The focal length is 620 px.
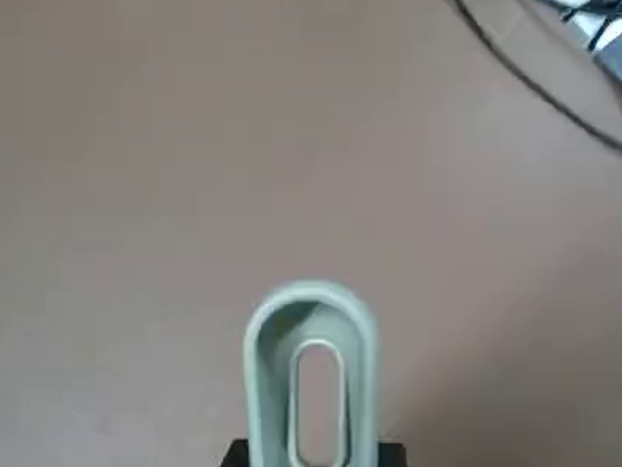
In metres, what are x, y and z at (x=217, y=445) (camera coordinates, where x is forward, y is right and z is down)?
(0.444, -0.068, 0.155)

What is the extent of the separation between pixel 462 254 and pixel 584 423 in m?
0.163

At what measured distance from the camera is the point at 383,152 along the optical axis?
0.512 metres

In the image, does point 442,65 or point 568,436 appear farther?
point 442,65

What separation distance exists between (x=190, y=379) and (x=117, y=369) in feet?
0.176

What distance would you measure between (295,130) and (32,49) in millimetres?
225

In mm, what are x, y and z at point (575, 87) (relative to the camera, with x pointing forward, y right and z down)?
(535, 234, -128)

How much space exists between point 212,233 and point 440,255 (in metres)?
0.182

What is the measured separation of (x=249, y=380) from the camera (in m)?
0.137

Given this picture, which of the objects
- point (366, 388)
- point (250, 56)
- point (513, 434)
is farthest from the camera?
point (250, 56)

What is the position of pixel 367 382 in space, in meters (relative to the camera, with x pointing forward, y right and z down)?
(0.134, 0.013, 0.033)

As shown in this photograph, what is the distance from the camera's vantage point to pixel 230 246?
486mm

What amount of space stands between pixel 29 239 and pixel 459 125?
0.357 m

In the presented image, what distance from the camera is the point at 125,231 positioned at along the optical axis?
0.487 m

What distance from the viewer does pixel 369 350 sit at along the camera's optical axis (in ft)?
0.440

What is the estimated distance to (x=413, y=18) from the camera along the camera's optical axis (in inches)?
21.59

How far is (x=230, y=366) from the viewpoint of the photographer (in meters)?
0.460

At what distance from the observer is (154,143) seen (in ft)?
1.666

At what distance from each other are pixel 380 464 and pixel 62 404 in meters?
0.381

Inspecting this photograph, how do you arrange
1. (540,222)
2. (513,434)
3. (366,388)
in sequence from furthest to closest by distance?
(540,222) > (513,434) > (366,388)

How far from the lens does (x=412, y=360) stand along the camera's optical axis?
0.465 meters

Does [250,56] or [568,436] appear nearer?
[568,436]

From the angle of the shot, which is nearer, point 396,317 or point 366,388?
point 366,388
